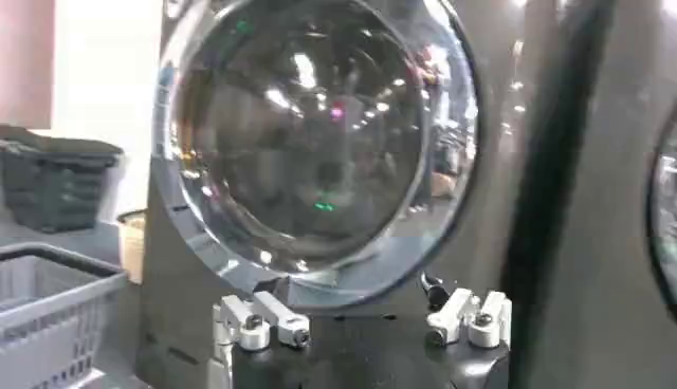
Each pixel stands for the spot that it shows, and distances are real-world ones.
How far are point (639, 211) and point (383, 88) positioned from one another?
1.109 ft

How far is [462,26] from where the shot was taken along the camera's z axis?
1.441 ft

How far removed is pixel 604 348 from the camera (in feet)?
1.328

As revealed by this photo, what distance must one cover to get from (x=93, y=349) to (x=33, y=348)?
0.112 meters

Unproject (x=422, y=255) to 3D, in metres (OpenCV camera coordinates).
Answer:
(0.100, 0.067, 0.439)

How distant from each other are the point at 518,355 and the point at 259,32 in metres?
0.593

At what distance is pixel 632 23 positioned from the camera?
38.7 cm

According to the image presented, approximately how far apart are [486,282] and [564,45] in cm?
31.1

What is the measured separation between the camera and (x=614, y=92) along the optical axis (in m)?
0.392

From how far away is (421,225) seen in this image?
1.446ft

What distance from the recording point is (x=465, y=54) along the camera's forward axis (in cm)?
42.9

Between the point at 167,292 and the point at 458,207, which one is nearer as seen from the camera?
the point at 458,207

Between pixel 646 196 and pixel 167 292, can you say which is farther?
pixel 167 292

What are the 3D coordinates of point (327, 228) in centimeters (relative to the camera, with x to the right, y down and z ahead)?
(-2.3, 4.1, 52.8)

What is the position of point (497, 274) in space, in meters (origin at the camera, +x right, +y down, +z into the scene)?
(0.203, 0.095, 0.456)

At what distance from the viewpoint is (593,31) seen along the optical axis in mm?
407

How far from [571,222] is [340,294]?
0.300m

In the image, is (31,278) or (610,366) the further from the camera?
(31,278)

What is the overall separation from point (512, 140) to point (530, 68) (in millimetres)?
92

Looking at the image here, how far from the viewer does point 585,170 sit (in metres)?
0.406

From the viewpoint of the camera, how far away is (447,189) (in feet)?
1.425
